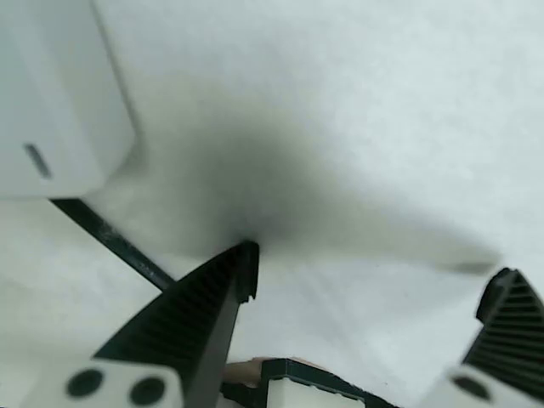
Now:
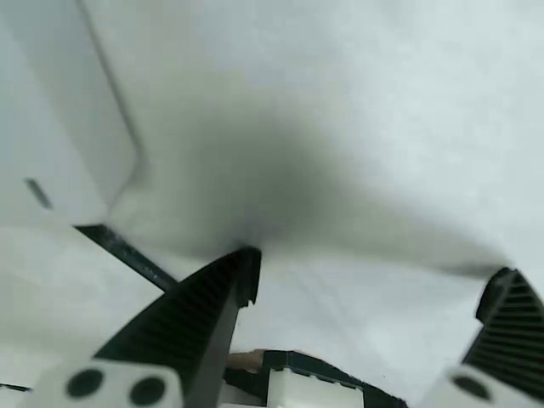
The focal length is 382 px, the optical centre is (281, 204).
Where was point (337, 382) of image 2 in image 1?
[339, 393]
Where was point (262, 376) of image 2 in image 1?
[260, 390]
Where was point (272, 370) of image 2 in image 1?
[271, 380]
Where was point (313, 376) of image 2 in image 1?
[313, 386]
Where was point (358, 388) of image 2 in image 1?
[360, 400]
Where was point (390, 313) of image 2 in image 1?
[390, 311]
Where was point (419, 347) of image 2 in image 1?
[420, 351]
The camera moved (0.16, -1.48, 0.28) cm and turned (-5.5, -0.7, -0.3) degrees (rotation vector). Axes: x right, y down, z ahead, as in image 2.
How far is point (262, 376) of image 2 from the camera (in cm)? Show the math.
In image 1: (260, 390)
Lens distortion: small
Without the rotation = (260, 390) rotated by (5.5, 0.7, 0.3) degrees = (265, 346)
Shift in y = 346 - 376 = -30 px
Pixels from centre = 346 - 204 = 142 px
Depth = (focal length × move down - pixels from centre × move ahead) / shift = (382 × (-1.48) - 142 × 0.28) / (-30) = (-565.36 - 39.76) / (-30) = -605.12 / (-30) = 20.2 cm
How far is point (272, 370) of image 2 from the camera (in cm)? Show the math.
In image 1: (271, 380)
Lens distortion: small
Without the rotation = (271, 380) rotated by (5.5, 0.7, 0.3) degrees = (275, 337)
Shift in y = 337 - 370 = -33 px
Pixels from centre = 337 - 204 = 133 px
Depth = (focal length × move down - pixels from centre × move ahead) / shift = (382 × (-1.48) - 133 × 0.28) / (-33) = (-565.36 - 37.24) / (-33) = -602.6 / (-33) = 18.3 cm
